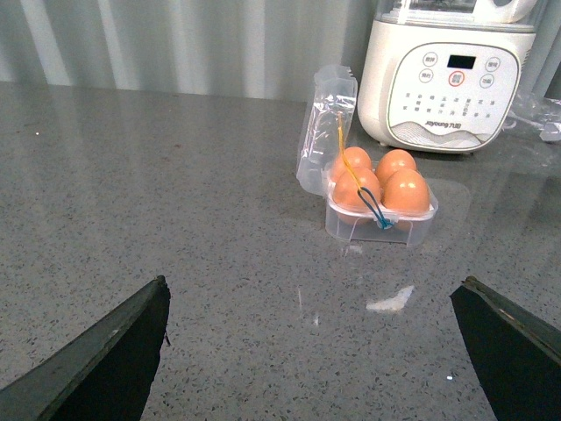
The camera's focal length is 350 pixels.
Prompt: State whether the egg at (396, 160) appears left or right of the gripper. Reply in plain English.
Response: Relative to my fingers, the egg at (396, 160) is on my right.

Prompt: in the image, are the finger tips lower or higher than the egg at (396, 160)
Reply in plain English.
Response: In the image, the finger tips appear lower than the egg at (396, 160).

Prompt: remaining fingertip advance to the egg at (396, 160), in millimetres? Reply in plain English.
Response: The approach-axis offset between the TCP and the egg at (396, 160) is 248 mm.

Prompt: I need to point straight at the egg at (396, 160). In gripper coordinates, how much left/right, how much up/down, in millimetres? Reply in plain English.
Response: Aligning the claw with the egg at (396, 160) in the tool frame takes 106 mm to the right and 55 mm down.

